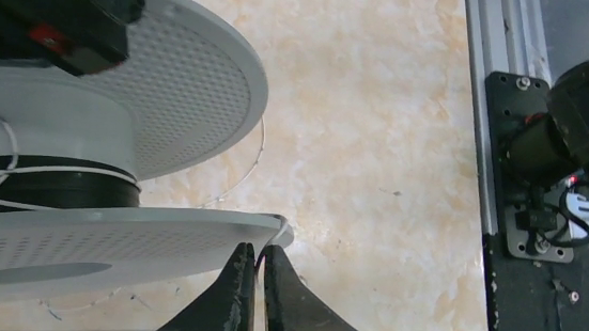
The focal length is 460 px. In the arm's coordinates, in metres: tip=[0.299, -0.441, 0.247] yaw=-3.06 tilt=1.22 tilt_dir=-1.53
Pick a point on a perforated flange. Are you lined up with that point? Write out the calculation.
Perforated flange: pixel (187, 84)
Where the gripper would land if lowered vertically: (227, 319)
Offset right in the image ≈ -0.027 m
Offset up in the image ≈ 0.064 m
Image right, in the arm's axes = (cos(yaw), sin(yaw)) = (cos(-3.06), sin(-3.06)) = (-0.997, -0.082)
Image up, in the arm's axes = (-sin(yaw), cos(yaw)) = (0.082, -0.997)
Move = offset right * image right + offset up * image up = -0.027 * (-0.997, -0.082) + 0.064 * (0.082, -0.997) = (0.032, -0.062) m
Target = tip + move = (0.299, -0.441) + (0.032, -0.062) = (0.331, -0.503) m
Length of the move = sqrt(0.032^2 + (-0.062)^2) = 0.070 m
Lined up (within 0.02 m)? 0.070 >= 0.02, so no
